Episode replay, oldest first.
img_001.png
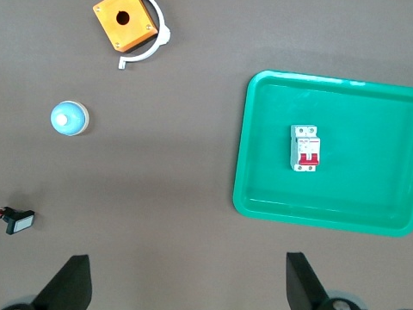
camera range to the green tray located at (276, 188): 62cm.
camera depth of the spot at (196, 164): 62cm.
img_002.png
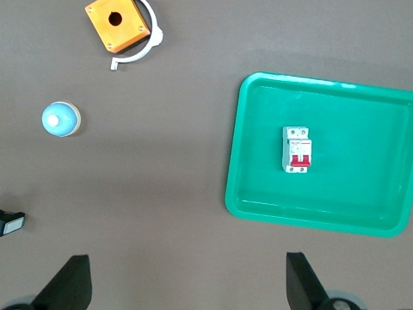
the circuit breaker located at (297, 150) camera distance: 54cm.
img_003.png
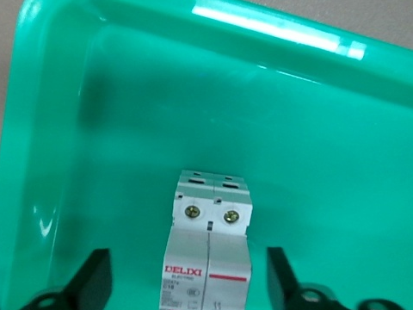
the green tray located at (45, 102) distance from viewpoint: 16cm.
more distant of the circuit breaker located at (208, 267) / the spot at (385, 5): The spot at (385, 5).
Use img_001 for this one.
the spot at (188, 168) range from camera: 63cm.
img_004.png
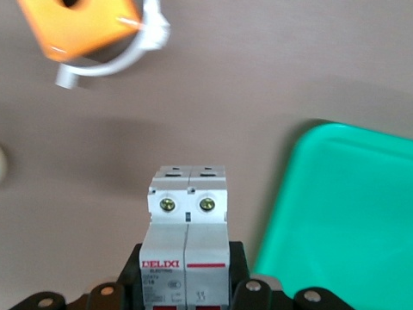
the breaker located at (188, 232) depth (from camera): 15cm.
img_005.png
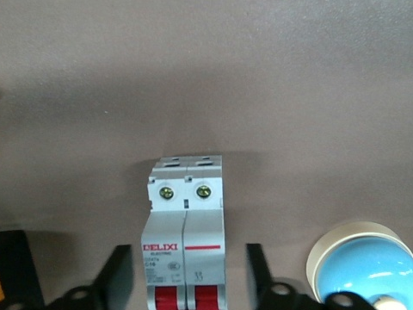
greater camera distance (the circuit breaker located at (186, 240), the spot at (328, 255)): The spot at (328, 255).
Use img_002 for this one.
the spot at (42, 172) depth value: 64cm.
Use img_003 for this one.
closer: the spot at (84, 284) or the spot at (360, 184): The spot at (84, 284).
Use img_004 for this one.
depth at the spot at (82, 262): 38cm.
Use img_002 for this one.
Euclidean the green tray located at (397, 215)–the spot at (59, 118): 62cm.
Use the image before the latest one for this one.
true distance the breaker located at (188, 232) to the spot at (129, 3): 18cm.
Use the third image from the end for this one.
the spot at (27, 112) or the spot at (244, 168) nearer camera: The spot at (27, 112).
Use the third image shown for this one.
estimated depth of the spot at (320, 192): 19cm.
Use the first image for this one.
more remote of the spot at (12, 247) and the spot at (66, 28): The spot at (12, 247).
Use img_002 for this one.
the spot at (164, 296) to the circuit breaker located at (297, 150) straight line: 40cm.
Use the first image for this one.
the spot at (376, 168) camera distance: 60cm.
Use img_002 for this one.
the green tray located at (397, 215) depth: 60cm.
